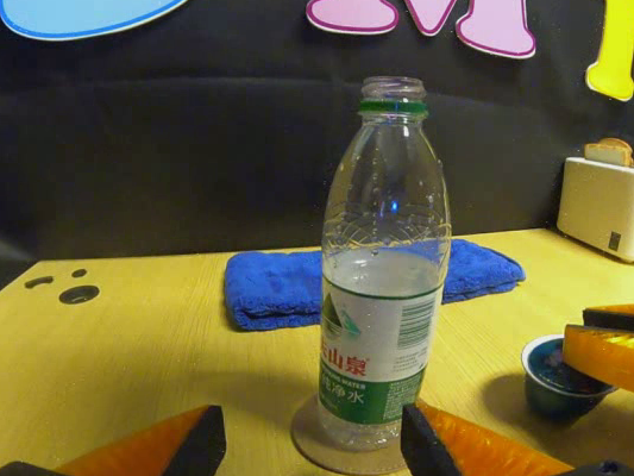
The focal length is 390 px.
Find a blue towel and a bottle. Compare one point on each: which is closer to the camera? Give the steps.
Blue towel: pixel (274, 290), depth ≈ 39.0 cm
Bottle: pixel (384, 249), depth ≈ 15.9 cm
Depths: 15.9 < 39.0
Answer: bottle
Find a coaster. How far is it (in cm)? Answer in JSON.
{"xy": [358, 463], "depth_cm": 19.5}
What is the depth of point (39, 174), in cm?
41.4
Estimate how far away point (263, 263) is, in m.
0.460
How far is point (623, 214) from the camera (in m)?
0.468
